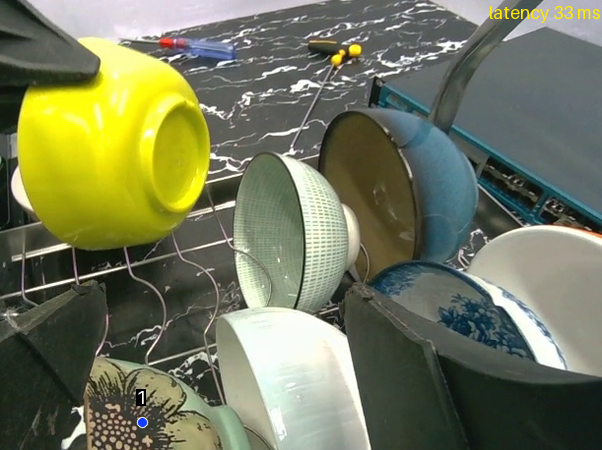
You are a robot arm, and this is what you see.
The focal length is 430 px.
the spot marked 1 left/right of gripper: left
